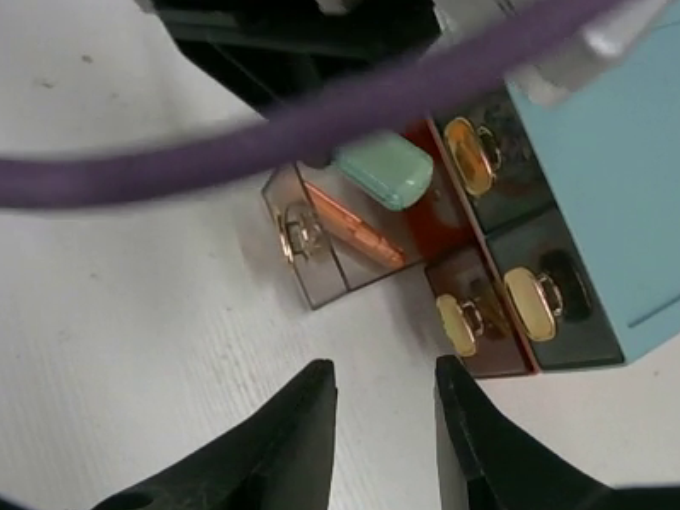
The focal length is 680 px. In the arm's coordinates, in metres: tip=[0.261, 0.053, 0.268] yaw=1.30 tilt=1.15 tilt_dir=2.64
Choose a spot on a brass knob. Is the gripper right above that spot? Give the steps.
Brass knob: at (476, 156)
Where the gripper would land: (201, 414)
Offset right in the image ≈ 0.103 m
Offset up in the image ≈ 0.120 m
Image right, in the arm's axes = (cos(yaw), sin(yaw)) = (cos(1.30), sin(1.30)) = (0.267, 0.964)
Image up, in the arm's axes = (-sin(yaw), cos(yaw)) = (-0.964, 0.267)
Move = offset right × image right + offset up × image up = 0.103 × (0.267, 0.964) + 0.120 × (-0.964, 0.267) = (-0.088, 0.131) m
New position = tip + move = (0.261, 0.053) + (-0.088, 0.131) = (0.173, 0.184) m
Length of the move = √((-0.088)² + 0.131²) = 0.158 m
Lined up (within 0.02 m)? 0.158 ≥ 0.02, so no
